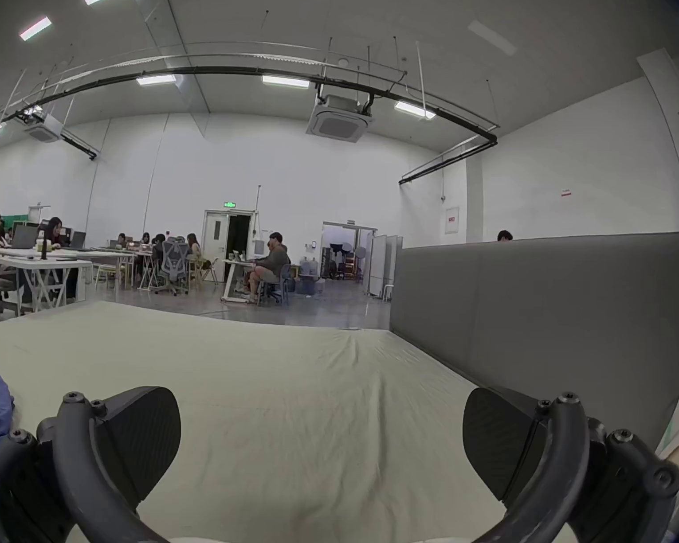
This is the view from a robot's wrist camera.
**Question:** distance camera point (104, 316)
Options: 0.90 m | 2.29 m | 1.43 m
**Answer:** 0.90 m

**Question:** What's the z-distance of point (254, 66) from the camera?
Options: 4.23 m | 9.21 m
**Answer:** 4.23 m

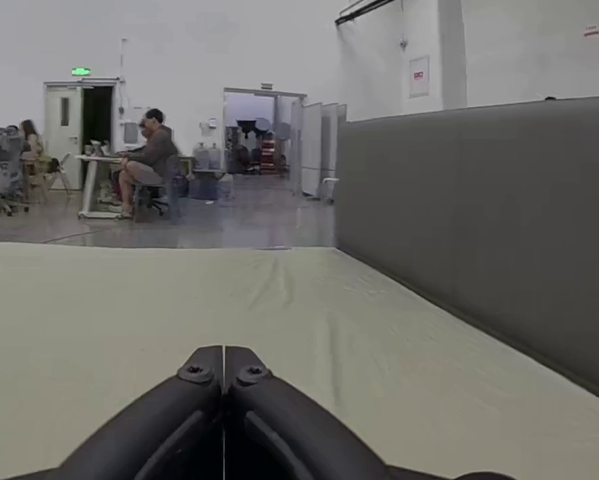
**Question:** distance camera point (439, 372)
Options: 1.08 m | 0.67 m
**Answer:** 0.67 m

**Question:** What's the z-distance of point (274, 283) from the camera?
Options: 1.11 m | 1.97 m
**Answer:** 1.11 m

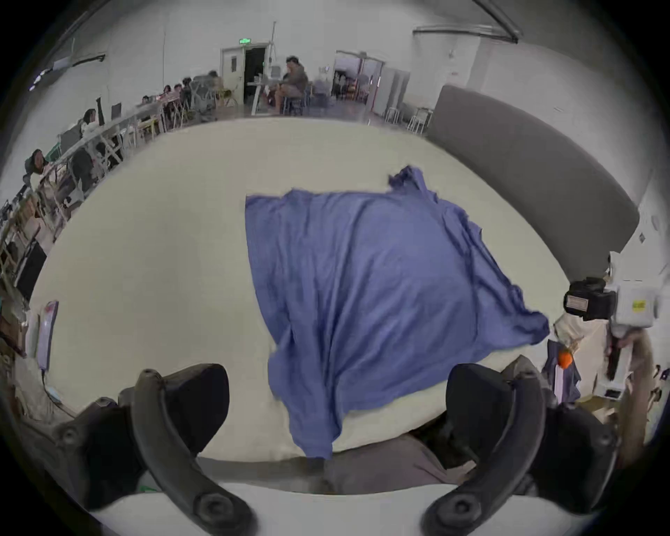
**Question:** distance camera point (367, 277)
Options: 0.29 m | 0.07 m | 0.14 m
**Answer:** 0.29 m

**Question:** What's the z-distance of point (302, 279) from the camera?
Options: 0.27 m | 0.42 m
**Answer:** 0.27 m

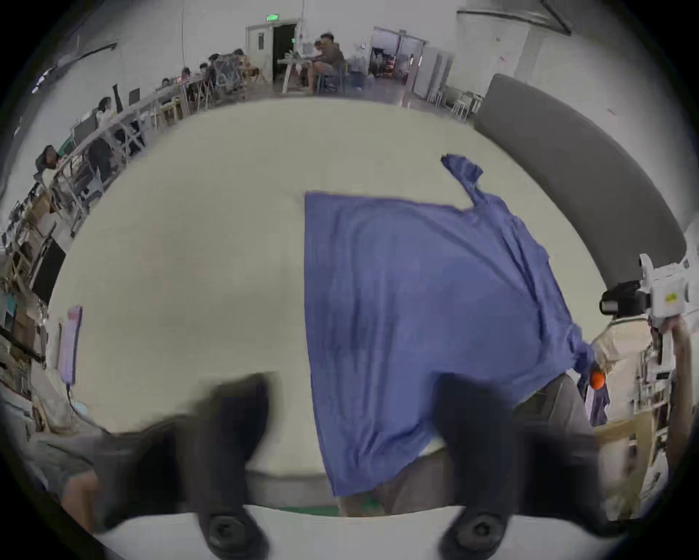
**Question:** distance camera point (299, 246)
Options: 0.17 m | 0.57 m | 0.31 m | 0.09 m
**Answer:** 0.31 m

**Question:** What's the z-distance of point (180, 187) from the camera?
Options: 0.37 m | 0.18 m | 0.09 m | 0.73 m
**Answer:** 0.37 m

